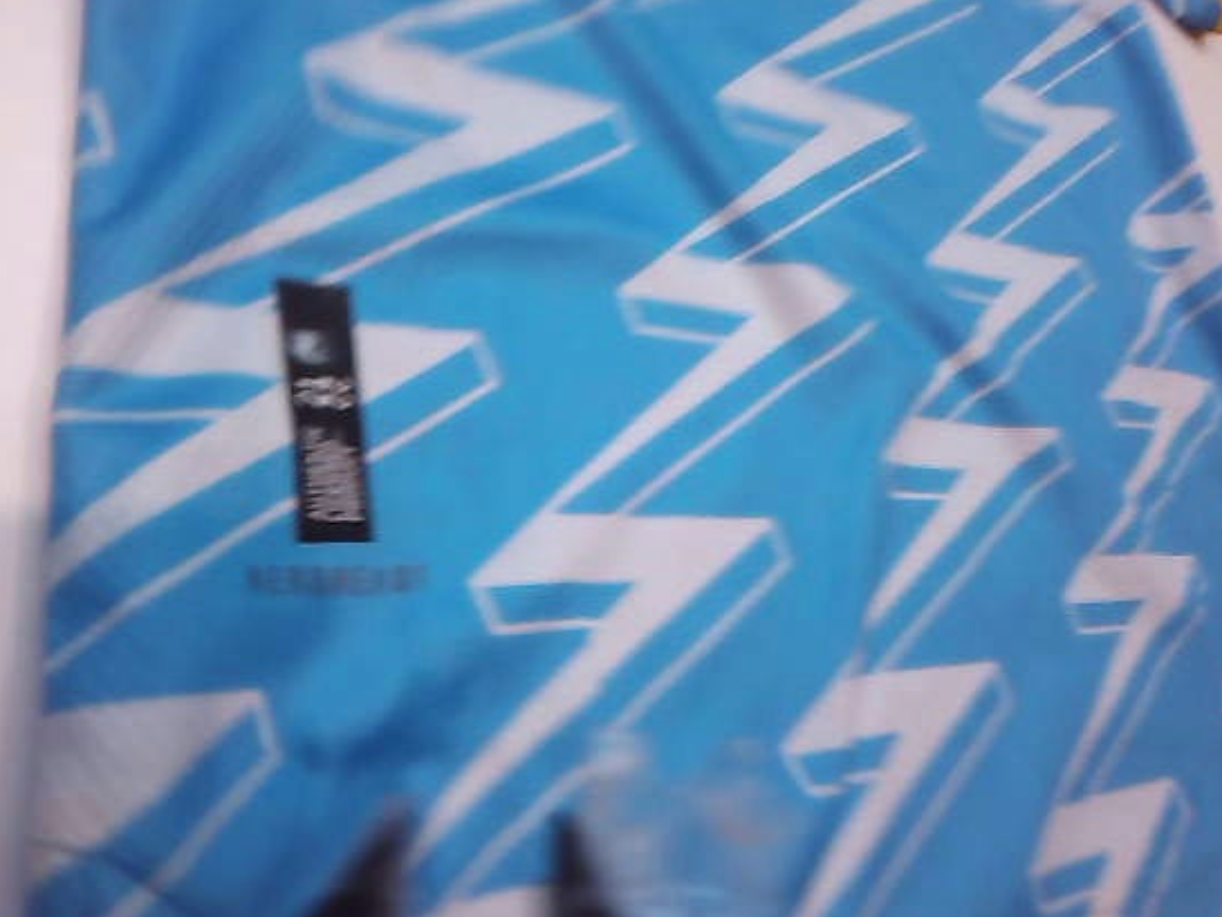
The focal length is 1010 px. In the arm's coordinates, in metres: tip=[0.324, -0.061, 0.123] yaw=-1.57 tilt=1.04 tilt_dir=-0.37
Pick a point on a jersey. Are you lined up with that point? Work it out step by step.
Jersey: pixel (698, 465)
Going straight down, the gripper lands at: (215, 864)
Gap right in the picture ≈ 0.099 m
Gap up in the picture ≈ 0.095 m
Picture right, in the arm's axes = (cos(yaw), sin(yaw)) = (cos(-1.57), sin(-1.57)) = (0.001, -1.000)
Picture up, in the arm's axes = (-sin(yaw), cos(yaw)) = (1.000, 0.001)
Move = gap right × picture right + gap up × picture up = 0.099 × (0.001, -1.000) + 0.095 × (1.000, 0.001) = (0.095, -0.099) m
Target = tip + move = (0.324, -0.061) + (0.095, -0.099) = (0.419, -0.160) m
Length of the move = √(0.095² + (-0.099)²) = 0.137 m
Lined up (within 0.02 m)? 0.137 ≥ 0.02, so no
